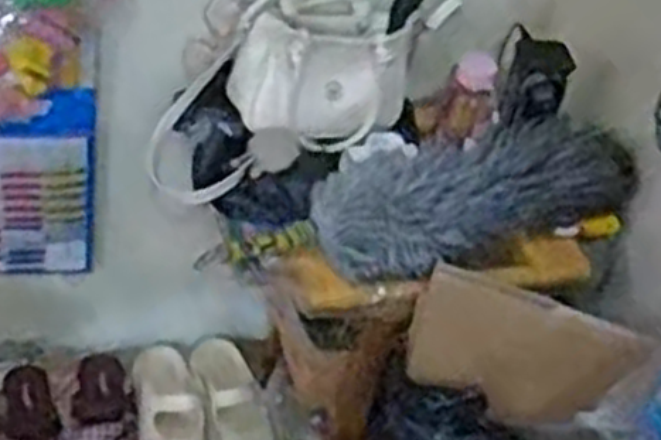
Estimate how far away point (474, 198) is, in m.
1.214
